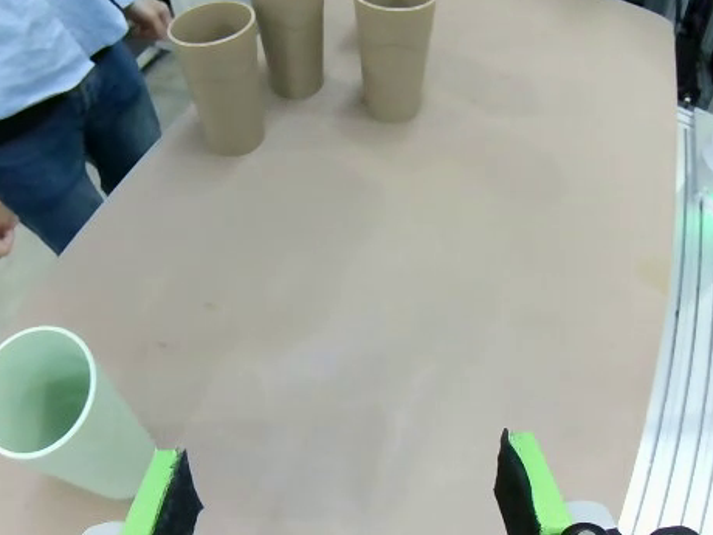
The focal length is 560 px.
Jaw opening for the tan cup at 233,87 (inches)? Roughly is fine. approx. 3 inches
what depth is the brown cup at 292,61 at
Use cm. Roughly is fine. approx. 62 centimetres
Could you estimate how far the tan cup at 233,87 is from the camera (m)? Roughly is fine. approx. 0.55 metres
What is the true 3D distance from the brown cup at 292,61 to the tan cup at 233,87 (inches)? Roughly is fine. approx. 4 inches
